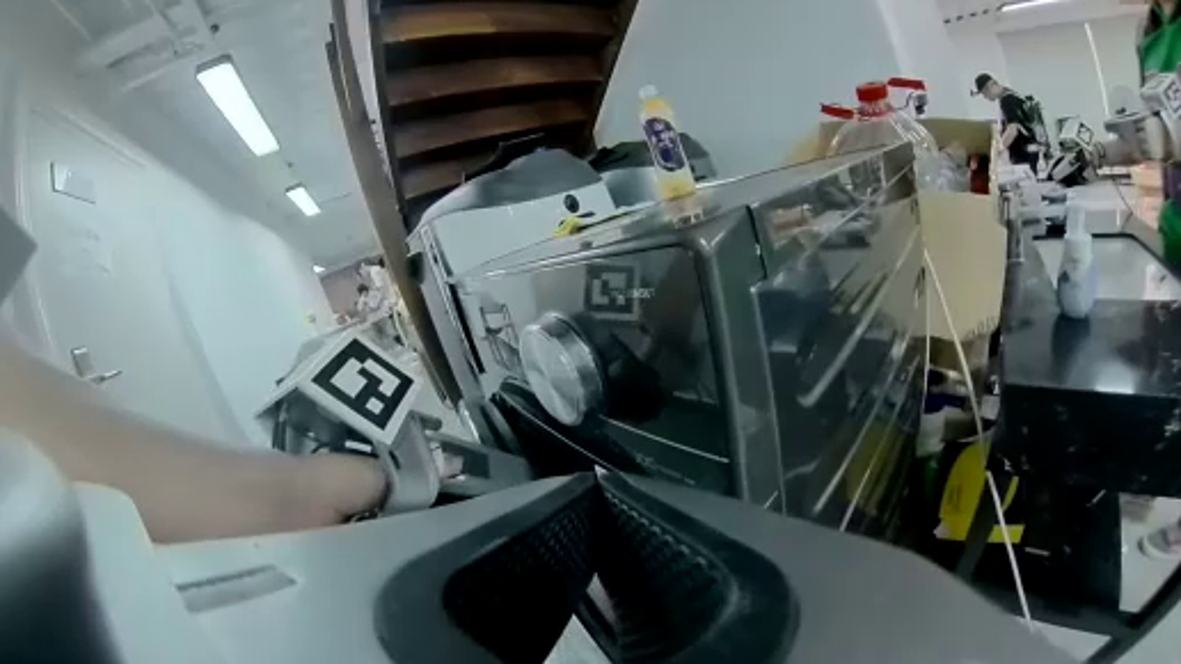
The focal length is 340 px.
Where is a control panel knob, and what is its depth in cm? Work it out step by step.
Location: (559, 367)
Edge pixels: (532, 323), (588, 412)
Size in the image = sqrt((588 - 532)**2 + (412 - 323)**2) = 105 px
True size ~ 5.5 cm
Depth = focal length * true size / size in the image = 340 * 5.5 / 105 = 17.8 cm
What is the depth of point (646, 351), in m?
0.142
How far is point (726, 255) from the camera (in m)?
0.111
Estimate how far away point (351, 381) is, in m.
0.176
